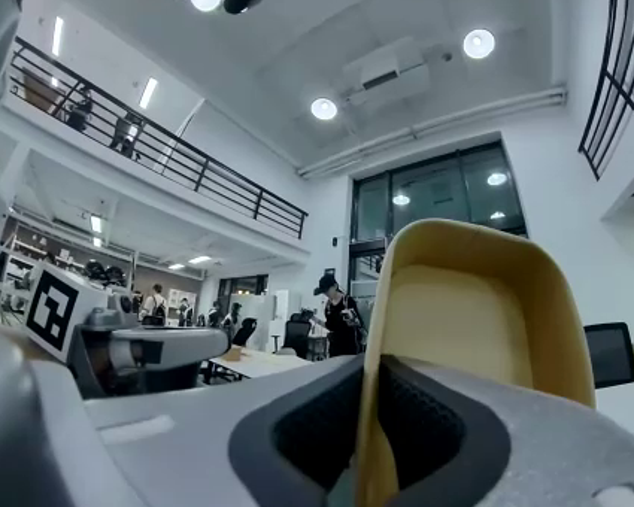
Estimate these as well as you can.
How much more remote from the camera is pixel (311, 130) than pixel (482, 167) in meters? Round it. Answer in a sentence.
With pixel (482, 167) set to zero depth, pixel (311, 130) sits at 1.9 meters.
Is the separation between pixel (214, 215) and the camera under 9 meters?
Yes
Estimate the camera's range to pixel (330, 196). Give it in meters. Round it. Answer in a sentence.
The distance from the camera to pixel (330, 196) is 5.2 meters.
